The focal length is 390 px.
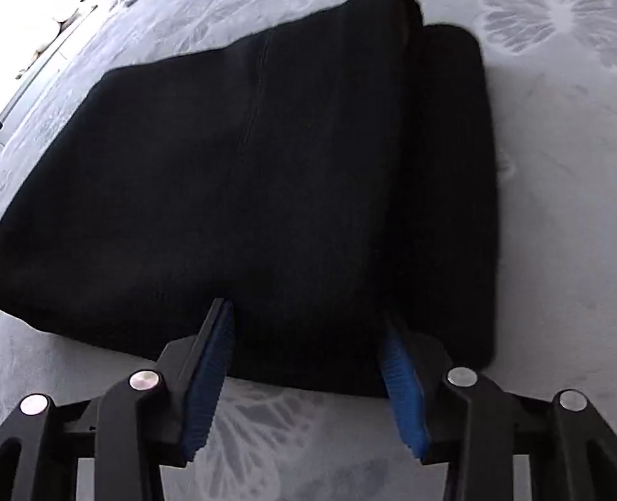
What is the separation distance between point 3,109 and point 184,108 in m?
1.54

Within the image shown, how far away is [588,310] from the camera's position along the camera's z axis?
11.5cm

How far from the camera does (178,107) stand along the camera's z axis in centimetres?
20.1

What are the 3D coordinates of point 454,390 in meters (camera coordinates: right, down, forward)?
(0.031, 0.031, 0.076)

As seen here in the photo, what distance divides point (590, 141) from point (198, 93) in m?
0.21

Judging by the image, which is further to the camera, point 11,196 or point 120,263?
point 11,196

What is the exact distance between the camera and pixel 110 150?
0.21m

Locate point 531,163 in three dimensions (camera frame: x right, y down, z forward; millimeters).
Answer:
(100, -36, 150)

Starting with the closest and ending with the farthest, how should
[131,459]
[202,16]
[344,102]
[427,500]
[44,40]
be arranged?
1. [131,459]
2. [427,500]
3. [344,102]
4. [202,16]
5. [44,40]

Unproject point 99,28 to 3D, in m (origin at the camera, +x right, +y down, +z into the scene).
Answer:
(-0.467, -0.479, 0.666)

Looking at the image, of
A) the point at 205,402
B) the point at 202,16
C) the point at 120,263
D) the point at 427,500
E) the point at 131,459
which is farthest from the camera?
the point at 202,16

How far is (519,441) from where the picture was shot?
6.9 centimetres

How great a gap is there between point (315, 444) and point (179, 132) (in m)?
0.16

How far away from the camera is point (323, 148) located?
0.14 meters

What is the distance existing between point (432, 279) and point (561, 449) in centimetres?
7.9

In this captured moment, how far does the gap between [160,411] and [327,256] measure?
6.5 cm

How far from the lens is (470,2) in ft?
0.71

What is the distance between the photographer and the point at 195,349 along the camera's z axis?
94mm

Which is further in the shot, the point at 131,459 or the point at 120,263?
the point at 120,263

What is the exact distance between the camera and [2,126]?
3.639 ft

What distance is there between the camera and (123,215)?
17.9 centimetres

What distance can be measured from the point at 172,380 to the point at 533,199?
0.15 meters

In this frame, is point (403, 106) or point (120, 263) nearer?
point (403, 106)
